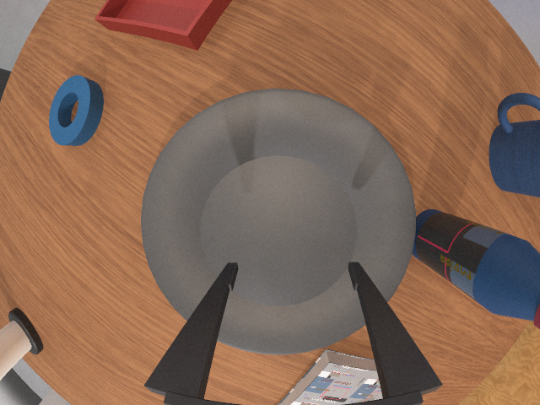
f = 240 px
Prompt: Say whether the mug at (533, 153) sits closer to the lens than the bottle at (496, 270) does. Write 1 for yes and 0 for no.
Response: 0

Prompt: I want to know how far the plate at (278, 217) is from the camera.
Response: 16.9 centimeters

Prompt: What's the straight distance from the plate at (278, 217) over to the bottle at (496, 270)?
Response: 14.3 centimeters

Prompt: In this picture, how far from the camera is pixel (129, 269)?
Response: 18.6 centimeters

